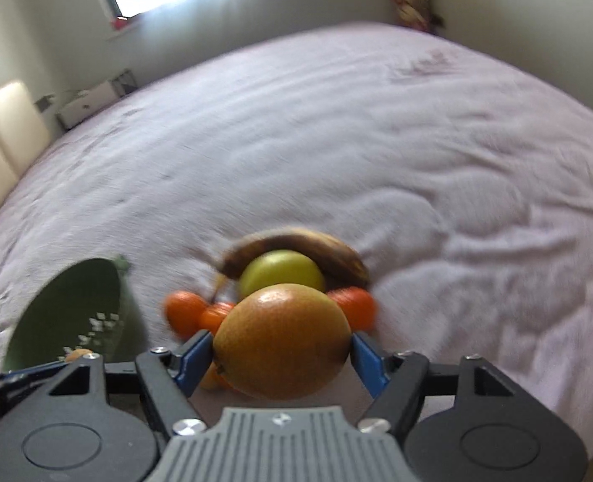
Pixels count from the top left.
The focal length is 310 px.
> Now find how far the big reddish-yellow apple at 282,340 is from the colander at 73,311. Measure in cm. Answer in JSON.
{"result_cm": 33.4}
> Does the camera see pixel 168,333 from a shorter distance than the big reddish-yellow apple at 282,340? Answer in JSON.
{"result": false}
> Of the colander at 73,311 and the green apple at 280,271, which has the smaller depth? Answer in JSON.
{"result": "green apple"}
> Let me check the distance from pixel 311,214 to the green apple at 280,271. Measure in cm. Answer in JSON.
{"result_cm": 12.2}
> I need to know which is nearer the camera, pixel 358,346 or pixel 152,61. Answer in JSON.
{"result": "pixel 358,346"}
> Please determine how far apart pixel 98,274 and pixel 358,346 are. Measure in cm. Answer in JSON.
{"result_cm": 30.4}
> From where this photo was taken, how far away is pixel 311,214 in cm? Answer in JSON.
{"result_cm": 36.5}
